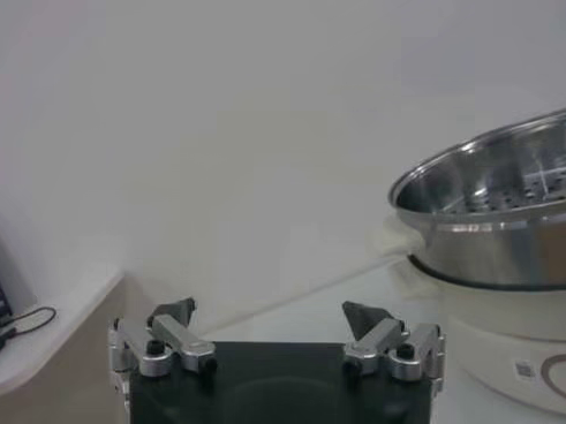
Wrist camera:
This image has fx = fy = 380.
I'd like the distance from the camera to point (342, 176). Give it in cm. Round it. Answer: 74
distance camera point (115, 269)
Give it in cm. Round it. Answer: 78
What distance separates point (448, 114) from the camera (cm)? Round it. Answer: 72
For point (63, 40) and point (15, 375), whose distance to the camera is larger? Answer: point (63, 40)
Give me the depth of point (89, 96). Give it in cm. Round it. Answer: 70
